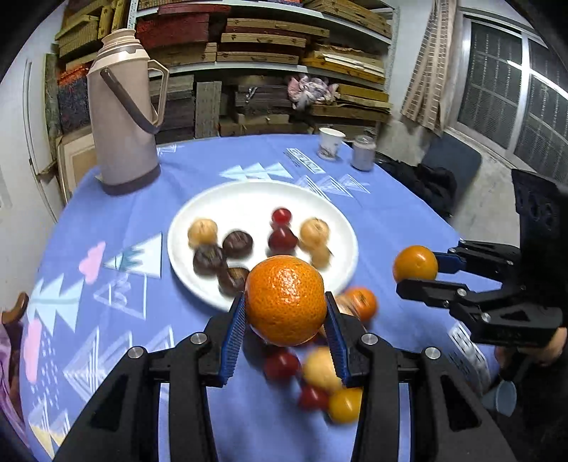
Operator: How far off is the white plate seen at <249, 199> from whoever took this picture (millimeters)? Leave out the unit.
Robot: 370
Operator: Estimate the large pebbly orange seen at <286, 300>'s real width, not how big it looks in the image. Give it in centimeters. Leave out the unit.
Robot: 3.9
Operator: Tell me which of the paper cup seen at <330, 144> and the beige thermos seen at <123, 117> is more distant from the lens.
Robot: paper cup
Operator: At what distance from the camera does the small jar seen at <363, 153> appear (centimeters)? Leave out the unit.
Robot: 53.2
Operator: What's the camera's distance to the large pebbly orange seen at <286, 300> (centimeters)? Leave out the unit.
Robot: 9.2
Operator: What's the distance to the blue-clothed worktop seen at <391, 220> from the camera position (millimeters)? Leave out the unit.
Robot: 401
